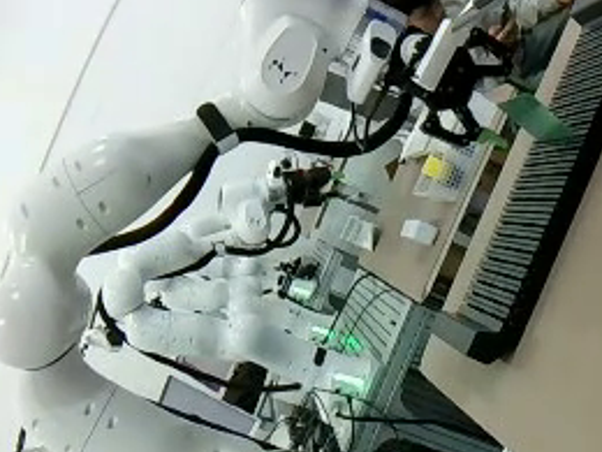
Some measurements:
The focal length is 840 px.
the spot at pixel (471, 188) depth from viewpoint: 2.0 meters.
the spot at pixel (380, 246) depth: 2.8 meters.
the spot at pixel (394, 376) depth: 2.1 meters.
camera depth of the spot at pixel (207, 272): 2.4 meters.
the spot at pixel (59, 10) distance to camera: 5.1 meters.
